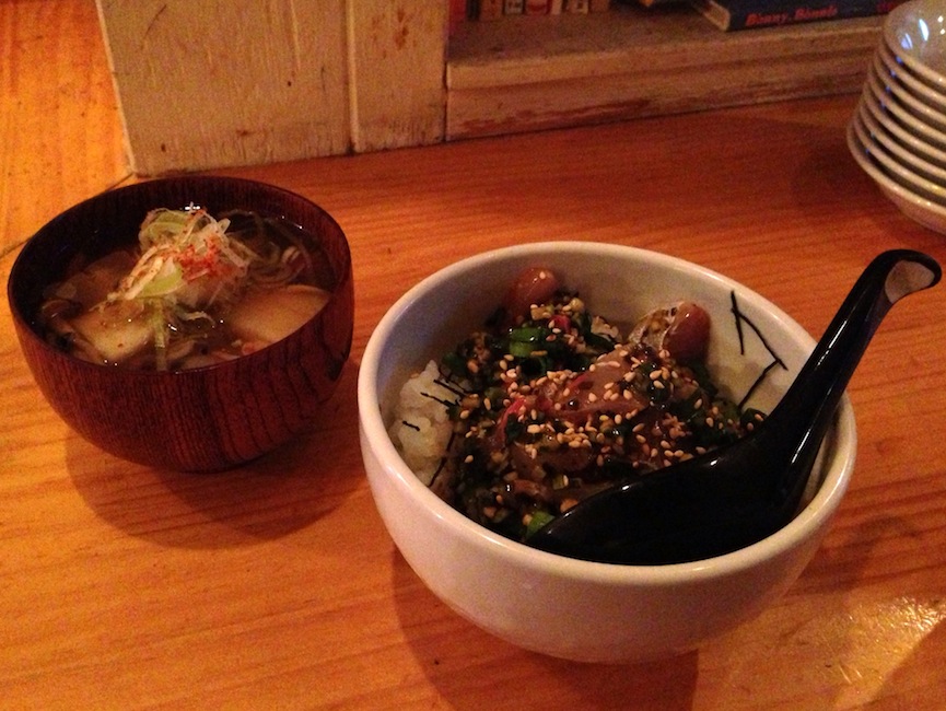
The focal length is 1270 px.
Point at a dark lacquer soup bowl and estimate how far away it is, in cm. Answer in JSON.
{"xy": [201, 393], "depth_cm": 41.6}
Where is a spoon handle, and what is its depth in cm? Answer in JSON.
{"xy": [840, 361], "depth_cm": 40.1}
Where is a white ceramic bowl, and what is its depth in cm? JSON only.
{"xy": [550, 579], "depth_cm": 35.2}
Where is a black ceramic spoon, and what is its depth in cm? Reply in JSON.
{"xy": [742, 466], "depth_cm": 39.6}
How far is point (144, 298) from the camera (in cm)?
47.3
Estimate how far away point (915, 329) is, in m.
0.57
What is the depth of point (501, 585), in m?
0.36
